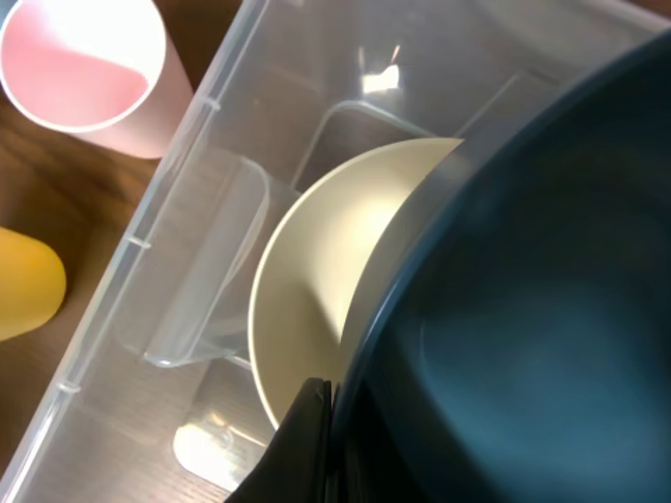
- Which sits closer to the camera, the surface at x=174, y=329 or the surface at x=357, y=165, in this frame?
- The surface at x=174, y=329.
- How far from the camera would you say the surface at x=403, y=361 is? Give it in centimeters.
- 12.5 centimetres.
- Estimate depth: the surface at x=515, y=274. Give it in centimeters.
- 12.9 centimetres.
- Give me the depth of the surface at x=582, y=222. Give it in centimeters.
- 12.8 centimetres.
